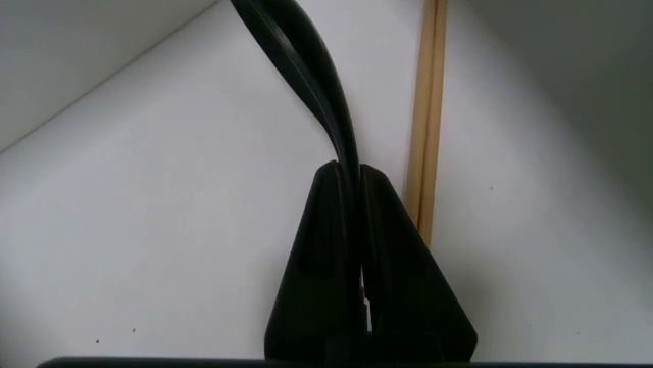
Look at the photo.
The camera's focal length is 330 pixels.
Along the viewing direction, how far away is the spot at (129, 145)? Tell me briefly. In this image, the depth of the spot at (129, 145) is roughly 18.5cm.
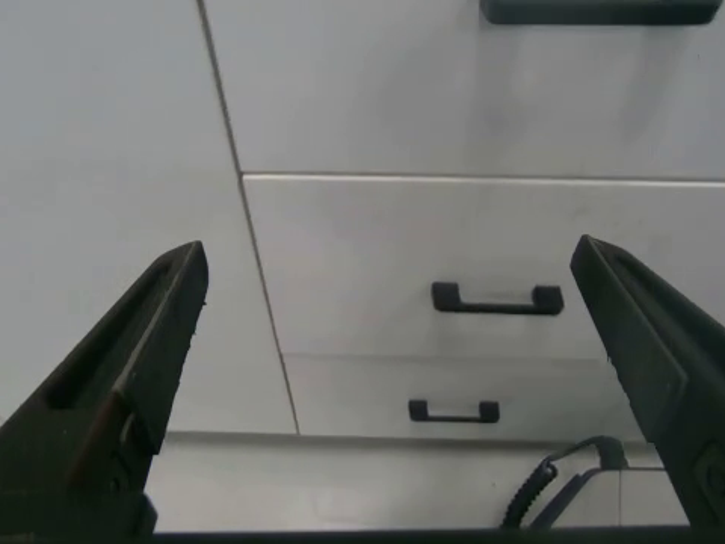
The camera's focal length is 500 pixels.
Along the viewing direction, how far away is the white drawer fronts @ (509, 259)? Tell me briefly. In this image, the depth of the white drawer fronts @ (509, 259) is roughly 38.2cm.
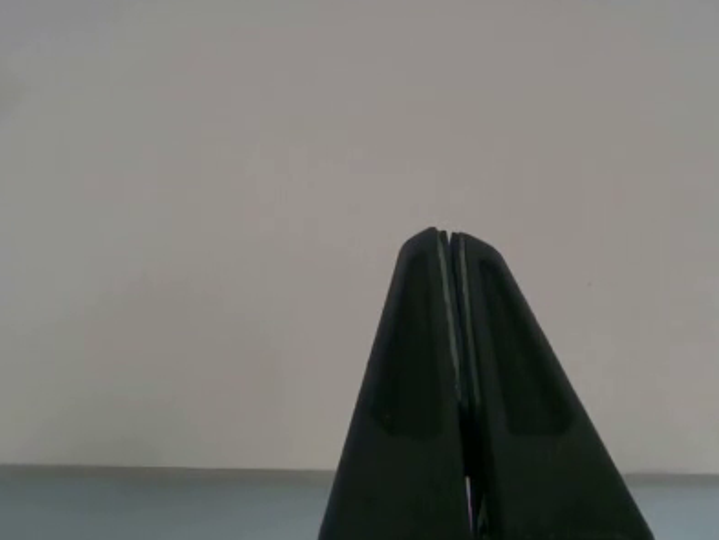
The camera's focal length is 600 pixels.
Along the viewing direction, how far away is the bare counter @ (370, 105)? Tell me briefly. In this image, the depth of the bare counter @ (370, 105) is roughly 53.9cm.
